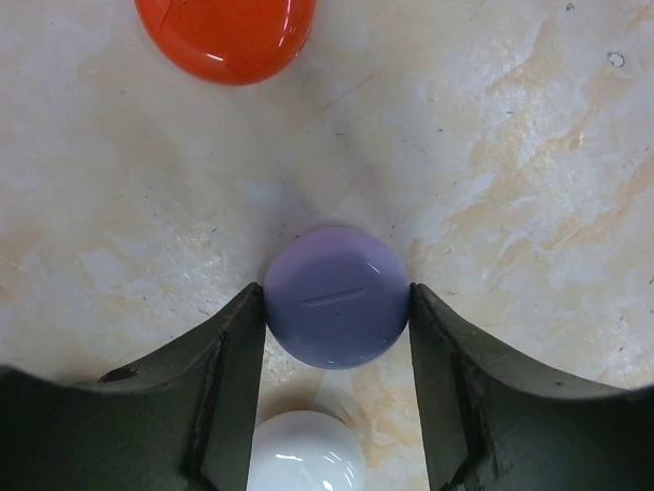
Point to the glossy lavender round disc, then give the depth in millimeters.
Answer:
(334, 271), 131 millimeters

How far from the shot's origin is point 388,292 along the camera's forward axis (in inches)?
5.22

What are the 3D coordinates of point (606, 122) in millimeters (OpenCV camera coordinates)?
(93, -41, 136)

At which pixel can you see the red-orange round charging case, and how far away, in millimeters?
(226, 27), 111 millimeters

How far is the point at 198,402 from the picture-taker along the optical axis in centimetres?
7.7

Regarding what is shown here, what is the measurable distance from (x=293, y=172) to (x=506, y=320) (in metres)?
0.097

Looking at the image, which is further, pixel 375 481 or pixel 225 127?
pixel 375 481

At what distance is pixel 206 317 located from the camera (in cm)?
15.8

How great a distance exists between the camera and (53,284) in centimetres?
15.4

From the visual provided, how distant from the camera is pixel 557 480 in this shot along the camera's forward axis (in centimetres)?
5.3

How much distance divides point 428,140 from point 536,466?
0.104m

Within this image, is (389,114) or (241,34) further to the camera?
(389,114)

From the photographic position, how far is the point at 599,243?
5.83 inches

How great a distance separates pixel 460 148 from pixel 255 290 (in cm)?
8.3

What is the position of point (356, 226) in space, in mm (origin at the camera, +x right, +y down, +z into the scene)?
(10, -7, 147)

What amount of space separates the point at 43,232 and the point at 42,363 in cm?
5.4

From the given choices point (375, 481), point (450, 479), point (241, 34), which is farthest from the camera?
point (375, 481)

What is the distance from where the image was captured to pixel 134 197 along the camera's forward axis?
144mm

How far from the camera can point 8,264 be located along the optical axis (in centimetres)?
15.2
